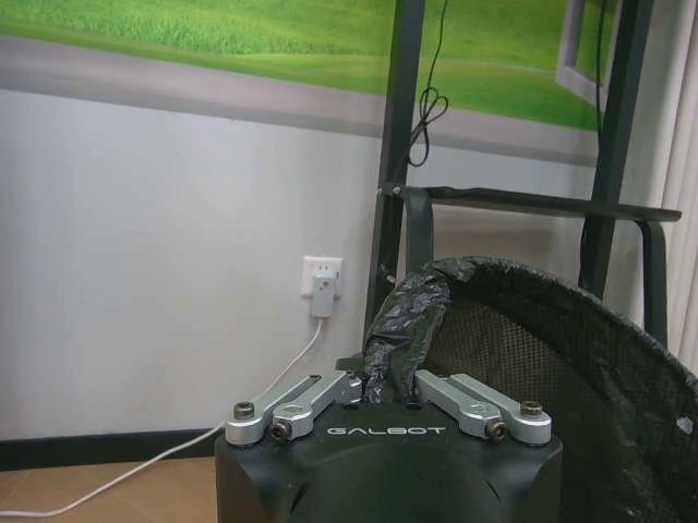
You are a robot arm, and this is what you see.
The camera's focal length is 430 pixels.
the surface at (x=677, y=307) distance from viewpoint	100 cm.
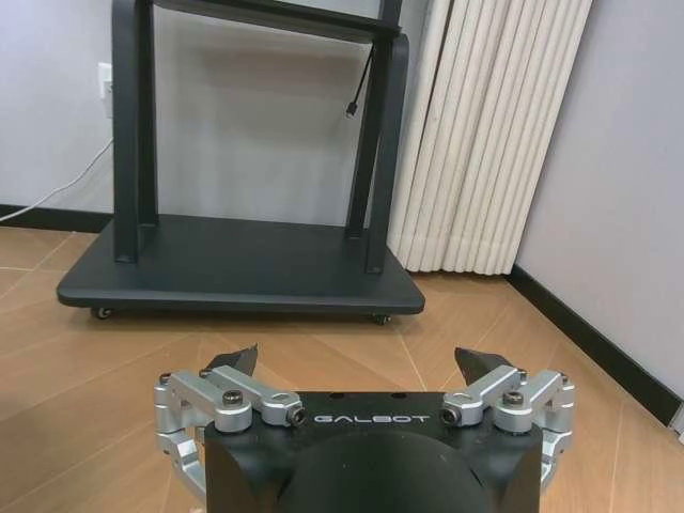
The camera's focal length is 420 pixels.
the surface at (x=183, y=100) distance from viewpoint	105 cm.
